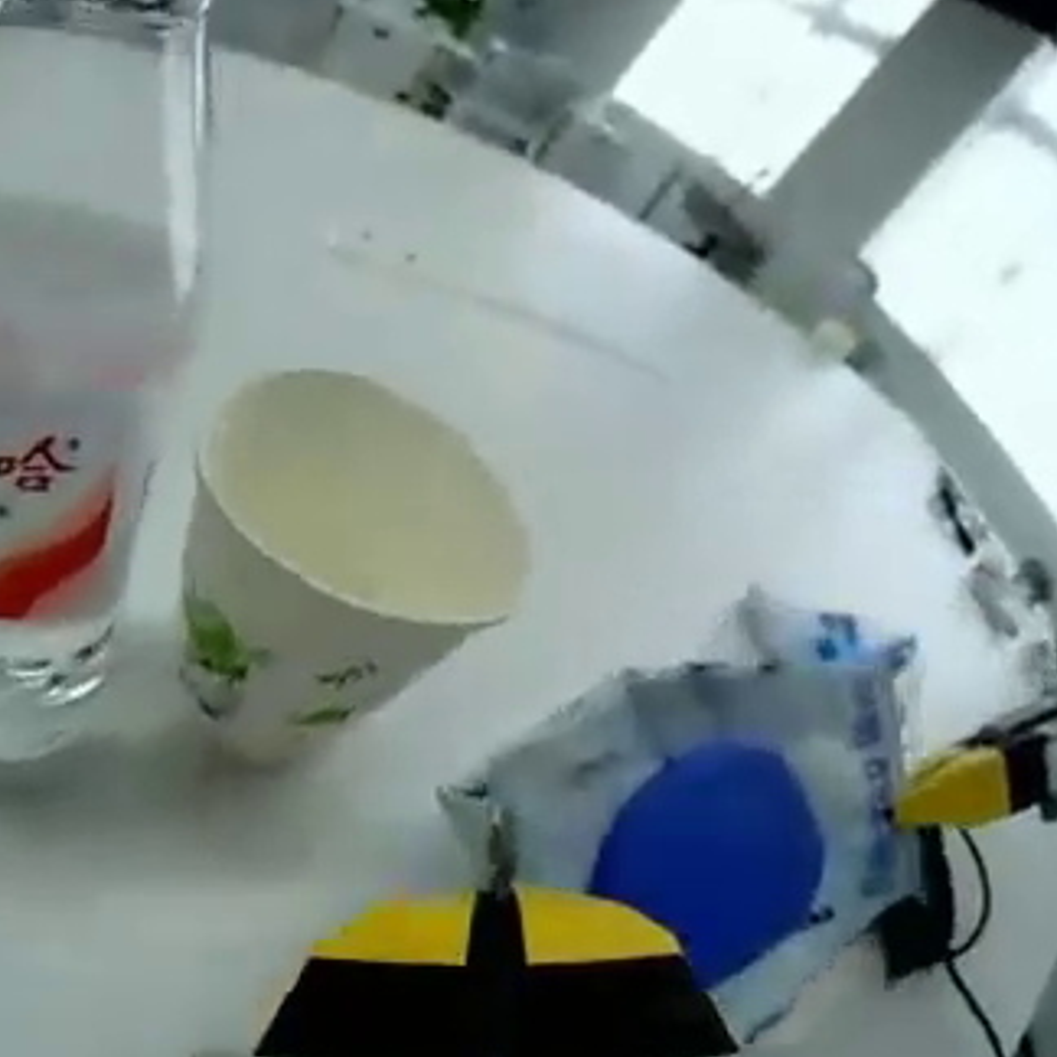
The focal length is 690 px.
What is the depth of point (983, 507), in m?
1.894
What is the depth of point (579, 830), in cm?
14.9
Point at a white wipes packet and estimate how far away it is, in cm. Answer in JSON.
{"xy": [735, 804], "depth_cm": 17.9}
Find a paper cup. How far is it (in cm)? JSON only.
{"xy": [337, 559], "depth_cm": 17.8}
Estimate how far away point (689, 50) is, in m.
2.819
